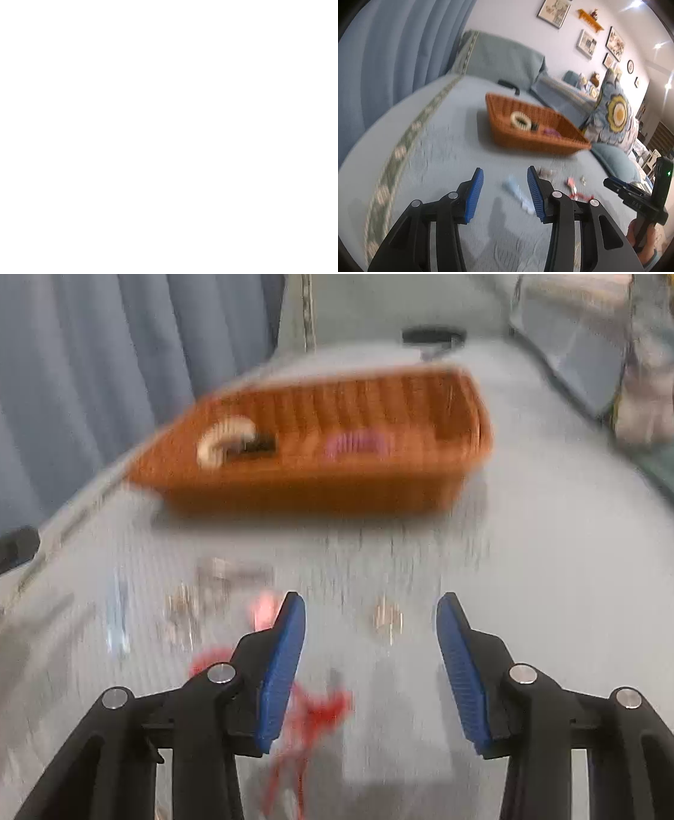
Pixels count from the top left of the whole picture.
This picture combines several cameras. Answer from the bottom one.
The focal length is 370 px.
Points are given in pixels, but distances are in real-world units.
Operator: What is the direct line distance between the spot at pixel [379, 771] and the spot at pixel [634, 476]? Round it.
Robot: 14 in
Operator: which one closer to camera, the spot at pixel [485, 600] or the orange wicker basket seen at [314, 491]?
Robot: The spot at pixel [485, 600]
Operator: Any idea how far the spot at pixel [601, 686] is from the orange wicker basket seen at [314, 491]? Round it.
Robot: 8 in
